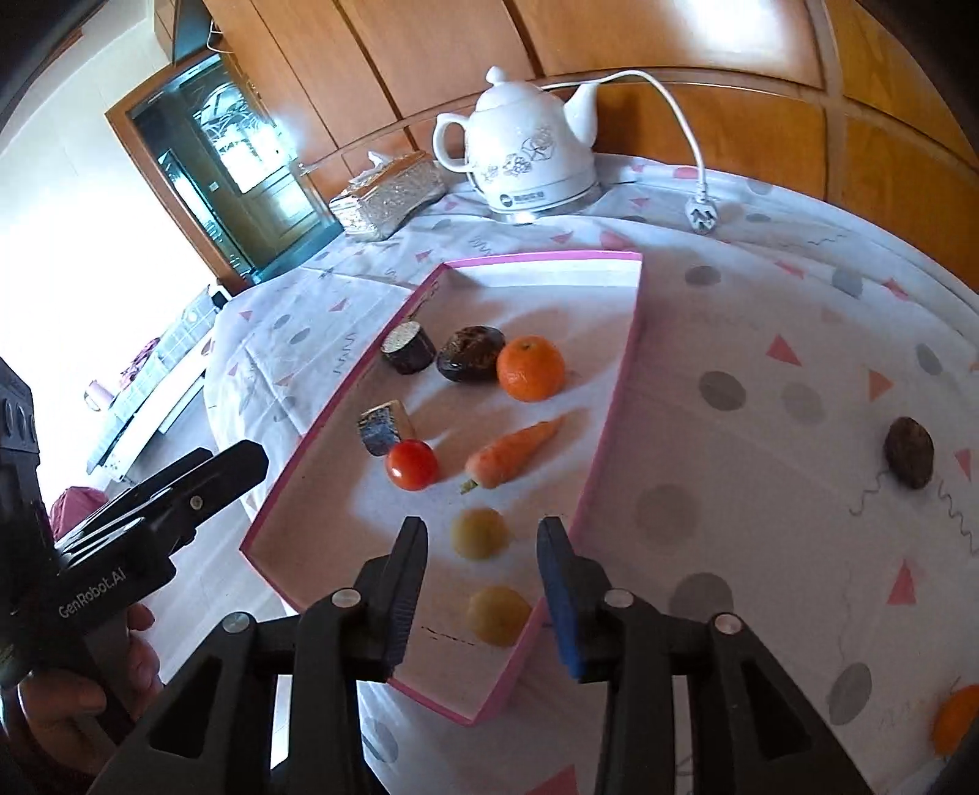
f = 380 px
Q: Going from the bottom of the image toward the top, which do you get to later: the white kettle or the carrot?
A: the white kettle
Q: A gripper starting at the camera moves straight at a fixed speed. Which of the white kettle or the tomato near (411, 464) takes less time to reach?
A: the tomato
